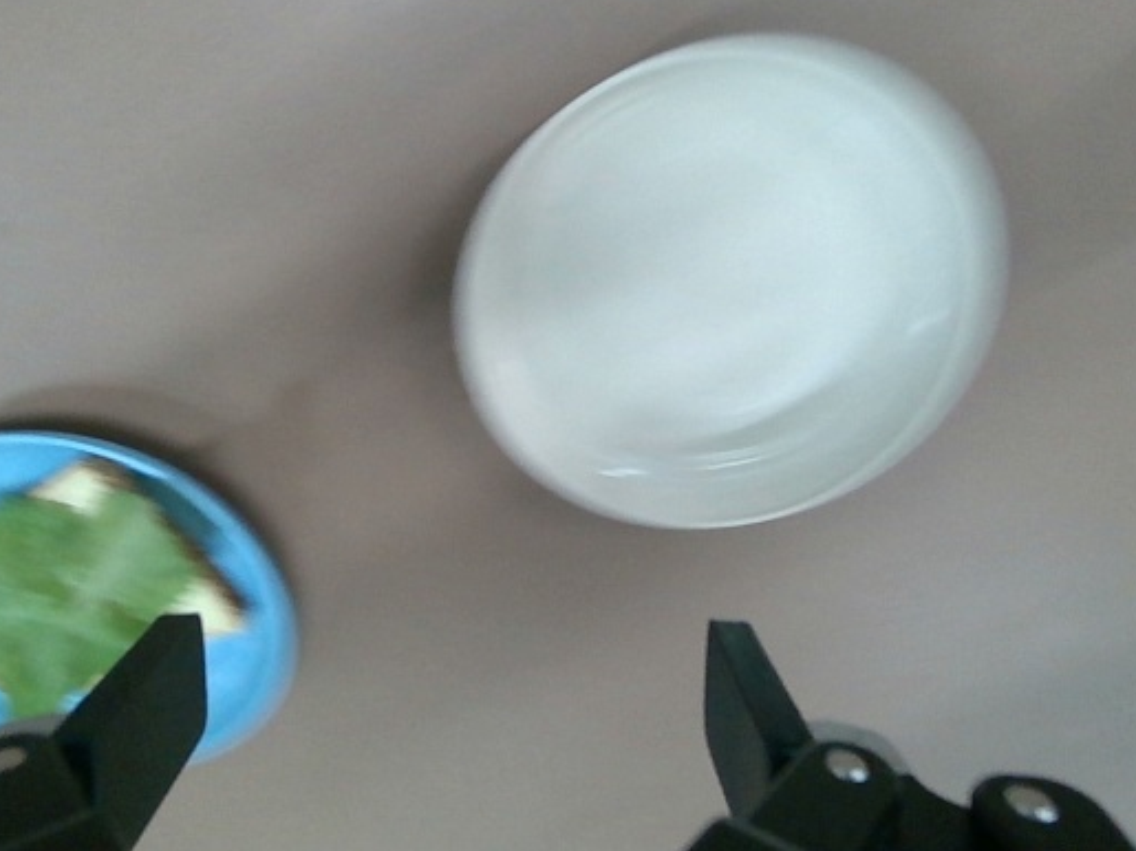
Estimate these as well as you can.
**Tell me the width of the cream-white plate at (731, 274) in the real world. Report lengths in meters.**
Width-wise, the cream-white plate at (731, 274) comes in at 0.218 m.

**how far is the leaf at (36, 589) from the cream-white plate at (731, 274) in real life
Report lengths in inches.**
As the crow flies, the cream-white plate at (731, 274) to the leaf at (36, 589) is 13.0 in.

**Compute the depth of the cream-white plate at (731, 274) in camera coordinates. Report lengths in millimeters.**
Measured from the camera, the cream-white plate at (731, 274) is 340 mm away.

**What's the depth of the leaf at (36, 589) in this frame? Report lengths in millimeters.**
From the lens, the leaf at (36, 589) is about 376 mm away.

